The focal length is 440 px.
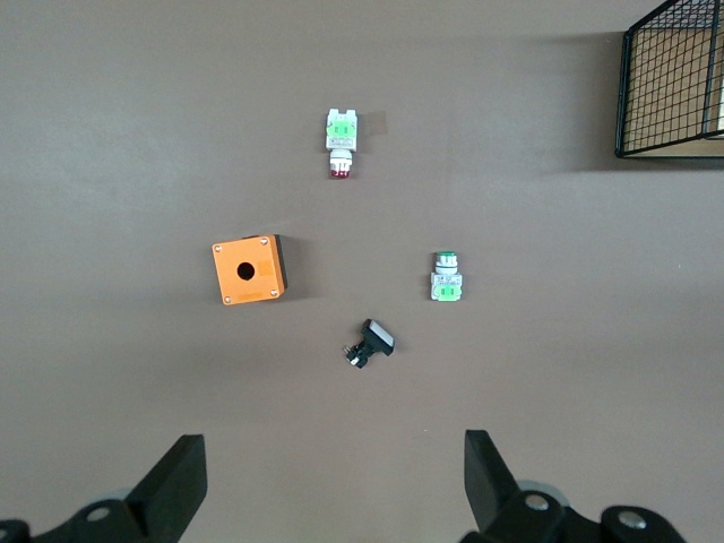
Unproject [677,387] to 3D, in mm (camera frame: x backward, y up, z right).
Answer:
(-621, -159, 445)

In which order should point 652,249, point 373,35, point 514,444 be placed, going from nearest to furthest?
1. point 373,35
2. point 652,249
3. point 514,444

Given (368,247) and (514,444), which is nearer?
(368,247)

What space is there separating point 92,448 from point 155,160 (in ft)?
1.405

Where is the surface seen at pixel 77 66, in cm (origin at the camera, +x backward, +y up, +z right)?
(-55.6, 26.9, -36.9)

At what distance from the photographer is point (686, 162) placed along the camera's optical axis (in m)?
0.574

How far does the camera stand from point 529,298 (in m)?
0.602

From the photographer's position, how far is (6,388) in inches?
24.46

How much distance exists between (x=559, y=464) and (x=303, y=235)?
0.497 meters

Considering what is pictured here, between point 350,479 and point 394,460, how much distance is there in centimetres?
7.1

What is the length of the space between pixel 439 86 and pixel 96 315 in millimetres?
557

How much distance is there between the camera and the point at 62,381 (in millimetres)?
620

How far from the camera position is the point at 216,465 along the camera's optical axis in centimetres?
64.0

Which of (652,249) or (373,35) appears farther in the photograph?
(652,249)

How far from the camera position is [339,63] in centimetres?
55.7

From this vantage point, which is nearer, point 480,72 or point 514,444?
point 480,72

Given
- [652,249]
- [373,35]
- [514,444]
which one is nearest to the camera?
[373,35]

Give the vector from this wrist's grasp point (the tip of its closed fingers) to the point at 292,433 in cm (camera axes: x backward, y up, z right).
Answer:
(-46.8, -16.5, -9.5)

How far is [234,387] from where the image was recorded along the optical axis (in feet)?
2.039

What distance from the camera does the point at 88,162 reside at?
1.885 ft

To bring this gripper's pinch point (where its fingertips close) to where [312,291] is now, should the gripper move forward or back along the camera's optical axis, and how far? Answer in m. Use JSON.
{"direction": "forward", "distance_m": 0.436}

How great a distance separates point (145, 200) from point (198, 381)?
26.0 cm

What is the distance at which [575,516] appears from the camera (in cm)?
10.5

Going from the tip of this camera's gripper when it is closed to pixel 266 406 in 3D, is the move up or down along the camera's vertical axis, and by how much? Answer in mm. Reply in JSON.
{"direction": "down", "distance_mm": 124}

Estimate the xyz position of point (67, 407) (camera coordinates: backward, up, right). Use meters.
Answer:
(-0.626, -0.190, -0.430)

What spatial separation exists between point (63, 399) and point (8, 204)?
0.922 feet

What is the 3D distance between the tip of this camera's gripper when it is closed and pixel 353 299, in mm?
439
